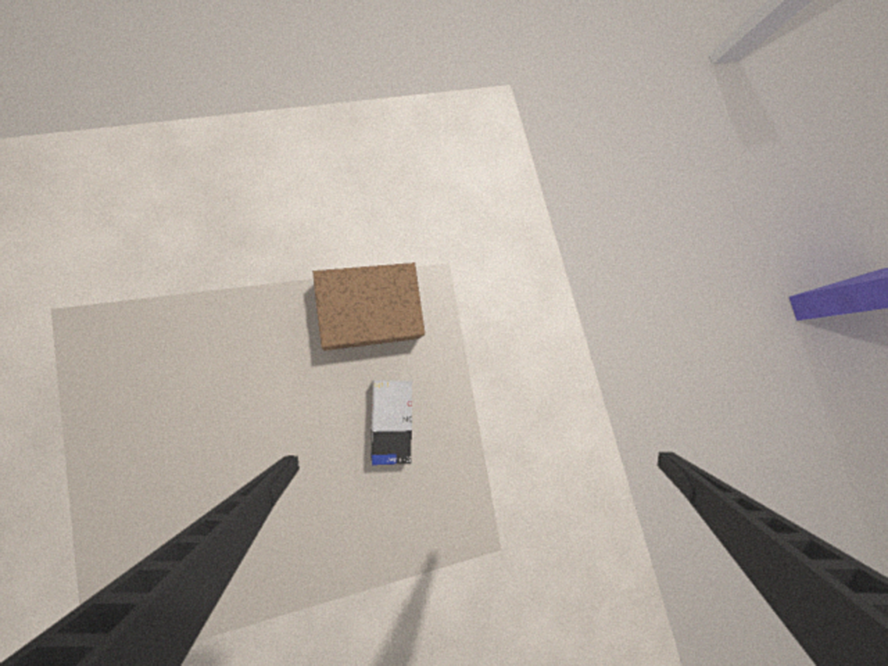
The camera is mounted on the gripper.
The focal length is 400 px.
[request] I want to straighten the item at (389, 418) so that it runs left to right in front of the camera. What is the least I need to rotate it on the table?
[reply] About 90°
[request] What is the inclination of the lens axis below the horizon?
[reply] About 76°
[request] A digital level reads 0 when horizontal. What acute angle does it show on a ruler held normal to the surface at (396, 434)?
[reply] About 90°
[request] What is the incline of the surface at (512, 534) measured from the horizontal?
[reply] About 0°
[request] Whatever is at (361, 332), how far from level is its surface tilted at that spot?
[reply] About 0°
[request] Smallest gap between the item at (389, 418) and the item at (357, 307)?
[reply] About 2.5cm
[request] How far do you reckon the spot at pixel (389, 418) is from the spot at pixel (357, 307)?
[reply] About 7.4cm
